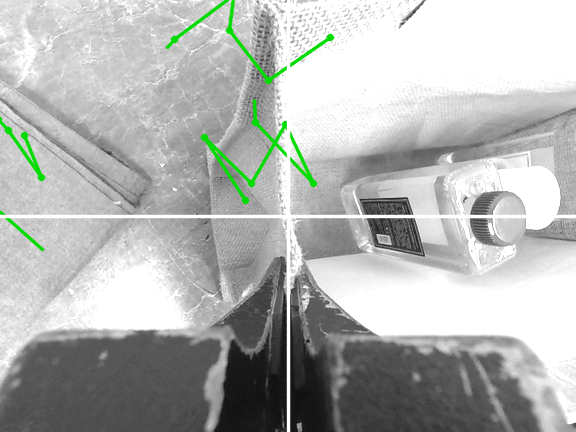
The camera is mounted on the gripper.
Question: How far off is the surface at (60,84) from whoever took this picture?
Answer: 29.0 cm

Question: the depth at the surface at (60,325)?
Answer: 29.6 cm

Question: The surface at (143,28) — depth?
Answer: 30.9 cm

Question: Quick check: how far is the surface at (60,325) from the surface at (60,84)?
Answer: 20.4 cm

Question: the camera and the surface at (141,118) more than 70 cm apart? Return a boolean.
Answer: False

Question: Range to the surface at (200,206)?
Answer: 33.0 cm

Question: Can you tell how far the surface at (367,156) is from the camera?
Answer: 35.3 cm

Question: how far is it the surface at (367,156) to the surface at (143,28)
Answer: 23.8 cm

